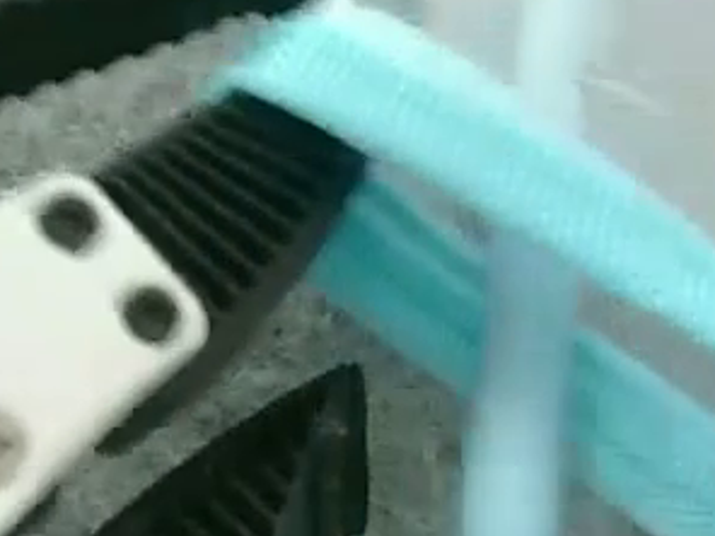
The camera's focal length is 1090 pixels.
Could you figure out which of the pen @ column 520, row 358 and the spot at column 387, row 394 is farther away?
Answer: the spot at column 387, row 394
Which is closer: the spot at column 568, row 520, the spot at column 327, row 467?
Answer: the spot at column 327, row 467
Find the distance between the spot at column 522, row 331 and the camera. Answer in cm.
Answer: ~15.5 cm
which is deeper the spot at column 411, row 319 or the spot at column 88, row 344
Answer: the spot at column 411, row 319
